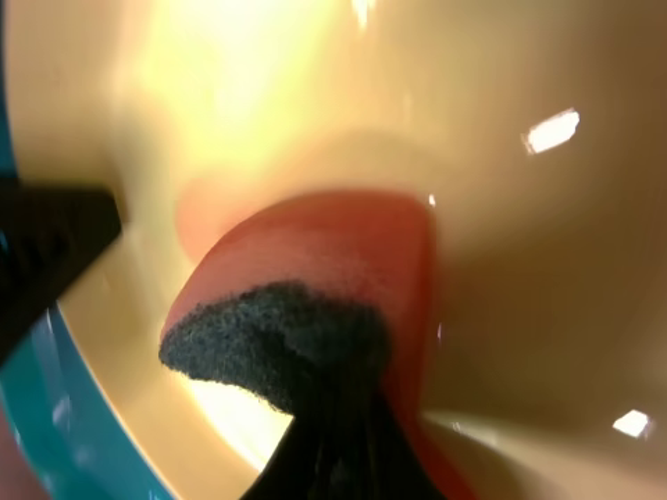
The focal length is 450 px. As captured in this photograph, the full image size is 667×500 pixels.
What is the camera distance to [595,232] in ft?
0.218

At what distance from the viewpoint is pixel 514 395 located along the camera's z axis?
0.083 meters

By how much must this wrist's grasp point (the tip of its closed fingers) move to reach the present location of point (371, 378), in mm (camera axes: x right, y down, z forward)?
(5, -12, -18)

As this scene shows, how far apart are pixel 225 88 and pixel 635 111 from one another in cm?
7.0

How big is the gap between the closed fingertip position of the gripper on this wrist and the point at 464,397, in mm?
25

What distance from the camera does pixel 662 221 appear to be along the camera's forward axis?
62 millimetres

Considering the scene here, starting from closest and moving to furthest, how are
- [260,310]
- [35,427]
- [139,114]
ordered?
1. [260,310]
2. [139,114]
3. [35,427]

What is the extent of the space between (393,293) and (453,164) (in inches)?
0.96

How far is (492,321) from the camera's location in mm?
80

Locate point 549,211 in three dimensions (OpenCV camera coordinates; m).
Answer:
(0.033, -0.006, 0.069)

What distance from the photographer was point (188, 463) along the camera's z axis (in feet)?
0.491

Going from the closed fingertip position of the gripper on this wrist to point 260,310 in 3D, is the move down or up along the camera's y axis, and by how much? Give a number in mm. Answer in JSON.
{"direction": "up", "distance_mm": 23}

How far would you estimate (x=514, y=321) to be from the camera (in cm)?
7.8

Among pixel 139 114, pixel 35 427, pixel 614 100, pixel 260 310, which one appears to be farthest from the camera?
pixel 35 427

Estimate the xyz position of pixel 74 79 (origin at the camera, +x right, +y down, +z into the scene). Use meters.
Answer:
(-0.065, -0.043, 0.114)

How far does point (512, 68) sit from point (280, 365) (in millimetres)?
62

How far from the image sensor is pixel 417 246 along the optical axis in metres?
0.081

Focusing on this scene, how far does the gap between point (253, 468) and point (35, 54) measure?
13.5cm

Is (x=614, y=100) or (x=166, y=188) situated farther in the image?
(x=166, y=188)

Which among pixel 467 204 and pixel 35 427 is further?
pixel 35 427

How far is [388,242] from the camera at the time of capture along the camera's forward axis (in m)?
0.082

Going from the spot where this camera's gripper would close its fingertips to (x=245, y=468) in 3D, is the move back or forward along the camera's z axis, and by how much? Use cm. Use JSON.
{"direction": "forward", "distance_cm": 5.2}

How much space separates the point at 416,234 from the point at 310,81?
0.107 ft

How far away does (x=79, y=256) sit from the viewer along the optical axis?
112 millimetres

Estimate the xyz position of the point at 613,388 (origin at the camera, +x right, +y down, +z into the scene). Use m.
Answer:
(0.047, 0.023, 0.074)

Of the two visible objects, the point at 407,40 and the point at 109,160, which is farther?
the point at 109,160

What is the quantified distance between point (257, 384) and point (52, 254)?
2.38 inches
